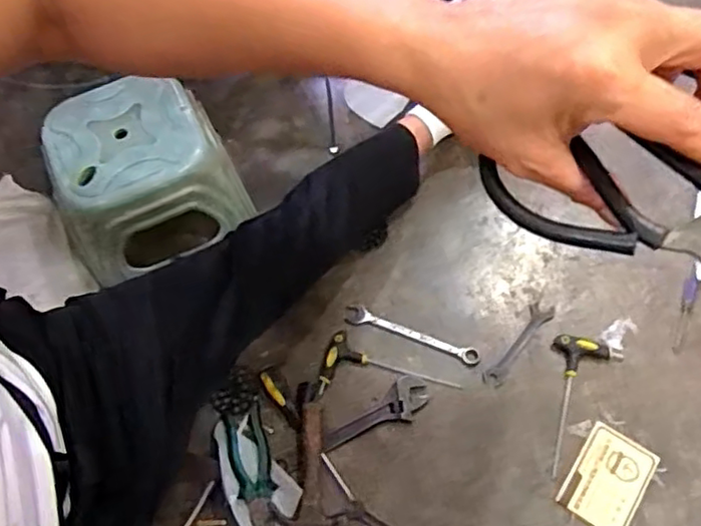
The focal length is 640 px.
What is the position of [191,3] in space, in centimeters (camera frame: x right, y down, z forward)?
(-8.4, -13.7, 33.6)

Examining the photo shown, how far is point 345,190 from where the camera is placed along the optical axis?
0.895 metres

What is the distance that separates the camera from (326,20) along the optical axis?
0.312 m

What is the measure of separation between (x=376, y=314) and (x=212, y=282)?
0.337m

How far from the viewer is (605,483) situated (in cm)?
87.1

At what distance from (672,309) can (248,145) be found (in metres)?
0.752

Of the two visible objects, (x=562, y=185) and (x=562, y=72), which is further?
(x=562, y=185)

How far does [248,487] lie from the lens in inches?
34.61

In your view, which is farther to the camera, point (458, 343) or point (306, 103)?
point (306, 103)

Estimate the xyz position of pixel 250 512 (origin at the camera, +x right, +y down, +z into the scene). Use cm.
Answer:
(-13.7, 34.2, 86.7)

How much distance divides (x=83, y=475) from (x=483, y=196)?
2.527ft

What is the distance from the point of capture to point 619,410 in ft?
3.007

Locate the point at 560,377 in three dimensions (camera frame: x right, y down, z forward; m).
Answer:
(0.309, 0.169, 0.940)

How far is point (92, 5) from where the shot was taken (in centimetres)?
34.6

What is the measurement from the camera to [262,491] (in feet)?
2.873

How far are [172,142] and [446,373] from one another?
0.518 metres

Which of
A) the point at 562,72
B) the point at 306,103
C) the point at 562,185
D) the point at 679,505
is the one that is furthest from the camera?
the point at 306,103

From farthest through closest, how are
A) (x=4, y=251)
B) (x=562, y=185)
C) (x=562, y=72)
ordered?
1. (x=4, y=251)
2. (x=562, y=185)
3. (x=562, y=72)

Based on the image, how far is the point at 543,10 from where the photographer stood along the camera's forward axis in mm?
291

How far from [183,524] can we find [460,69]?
30.81 inches

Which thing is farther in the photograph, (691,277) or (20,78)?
(20,78)

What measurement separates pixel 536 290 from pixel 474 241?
0.403 feet

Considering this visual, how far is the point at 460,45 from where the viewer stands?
29.6 cm
